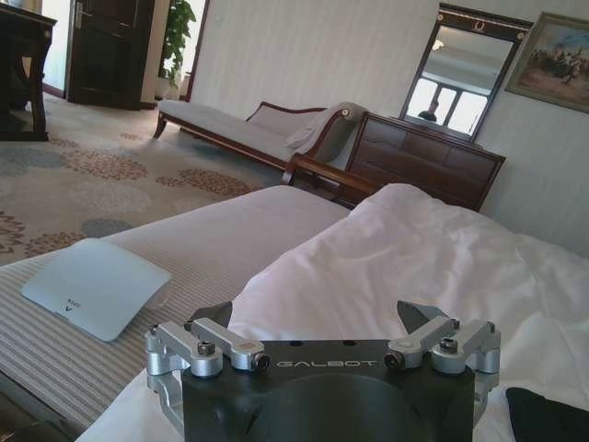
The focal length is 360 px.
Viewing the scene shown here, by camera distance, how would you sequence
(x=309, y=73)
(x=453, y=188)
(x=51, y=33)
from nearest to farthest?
(x=51, y=33) < (x=453, y=188) < (x=309, y=73)

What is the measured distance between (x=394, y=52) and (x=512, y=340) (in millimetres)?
3225

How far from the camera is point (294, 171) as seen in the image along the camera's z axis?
5.861ft

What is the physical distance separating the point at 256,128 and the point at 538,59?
244.0cm

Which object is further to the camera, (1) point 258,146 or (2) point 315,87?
(2) point 315,87

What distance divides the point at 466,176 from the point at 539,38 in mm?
1231

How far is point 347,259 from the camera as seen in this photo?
63.1cm

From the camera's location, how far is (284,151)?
3.069 meters

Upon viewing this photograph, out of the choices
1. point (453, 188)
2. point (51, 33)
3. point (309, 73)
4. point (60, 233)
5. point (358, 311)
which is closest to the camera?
point (358, 311)

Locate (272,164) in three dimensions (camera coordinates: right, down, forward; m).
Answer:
(-0.204, -0.536, 3.156)

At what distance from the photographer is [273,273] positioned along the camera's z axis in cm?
49.4

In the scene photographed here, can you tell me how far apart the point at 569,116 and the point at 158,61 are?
4.394 meters

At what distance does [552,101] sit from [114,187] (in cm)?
332.2

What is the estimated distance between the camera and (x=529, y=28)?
2818mm

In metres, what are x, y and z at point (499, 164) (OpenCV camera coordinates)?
(1.536, -0.468, 2.736)

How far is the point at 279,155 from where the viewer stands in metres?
3.082

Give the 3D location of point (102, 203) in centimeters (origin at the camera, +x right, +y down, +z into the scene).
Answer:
(-103.7, -11.9, 193.3)

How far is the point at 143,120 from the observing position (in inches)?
157.85

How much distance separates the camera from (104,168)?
7.872ft

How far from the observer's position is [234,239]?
3.303 ft

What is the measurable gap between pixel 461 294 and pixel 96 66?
4358 millimetres

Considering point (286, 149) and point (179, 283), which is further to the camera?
point (286, 149)

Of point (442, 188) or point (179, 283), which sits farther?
point (442, 188)
